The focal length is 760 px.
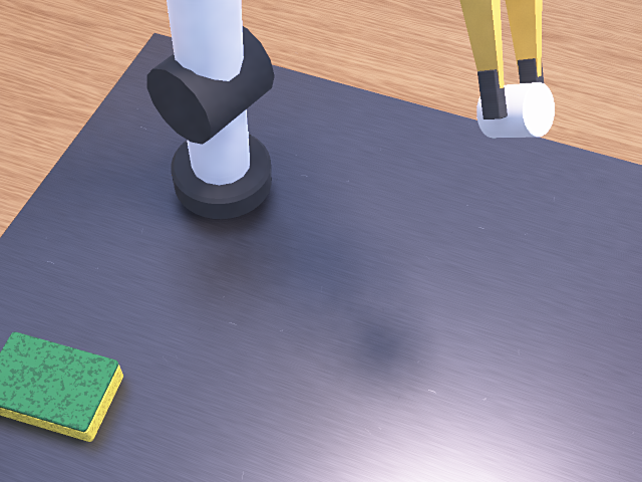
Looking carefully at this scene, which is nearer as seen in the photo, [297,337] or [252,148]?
[297,337]

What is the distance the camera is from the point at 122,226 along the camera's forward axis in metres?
0.83

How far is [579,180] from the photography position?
34.94 inches

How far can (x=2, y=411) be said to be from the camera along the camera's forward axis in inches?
27.03

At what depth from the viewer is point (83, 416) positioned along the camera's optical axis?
2.202ft

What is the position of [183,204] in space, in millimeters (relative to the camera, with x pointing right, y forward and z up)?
(-154, 843, 41)

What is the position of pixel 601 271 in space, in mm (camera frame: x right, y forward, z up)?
(301, 814, -33)

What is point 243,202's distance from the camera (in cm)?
82.2

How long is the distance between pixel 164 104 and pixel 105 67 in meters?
1.53

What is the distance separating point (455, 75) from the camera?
217.7 centimetres

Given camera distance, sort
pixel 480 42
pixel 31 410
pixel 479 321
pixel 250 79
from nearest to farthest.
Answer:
pixel 480 42
pixel 31 410
pixel 250 79
pixel 479 321

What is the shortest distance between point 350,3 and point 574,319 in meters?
1.78

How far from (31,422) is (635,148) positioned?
1.79 m

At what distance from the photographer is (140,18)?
228.2 cm

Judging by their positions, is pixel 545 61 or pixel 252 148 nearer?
pixel 252 148

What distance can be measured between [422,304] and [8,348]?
0.41 meters

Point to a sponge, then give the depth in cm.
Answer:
[56, 386], 68.7 cm

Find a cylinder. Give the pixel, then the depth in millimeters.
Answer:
(522, 112), 492 millimeters

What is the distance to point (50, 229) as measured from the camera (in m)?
0.82
